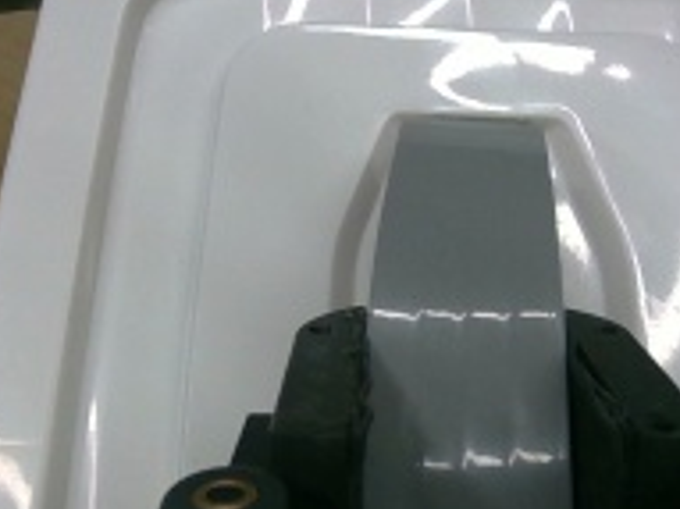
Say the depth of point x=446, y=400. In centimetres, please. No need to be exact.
The camera is 9 centimetres from point x=446, y=400.
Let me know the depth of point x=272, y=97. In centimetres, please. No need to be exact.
19 centimetres or so.
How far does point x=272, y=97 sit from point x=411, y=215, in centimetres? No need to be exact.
Roughly 9 centimetres.
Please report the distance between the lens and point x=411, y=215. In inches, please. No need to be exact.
The camera is 5 inches from point x=411, y=215.
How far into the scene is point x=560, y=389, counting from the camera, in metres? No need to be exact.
Somewhere near 0.09 metres.
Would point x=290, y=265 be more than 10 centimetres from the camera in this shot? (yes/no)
yes
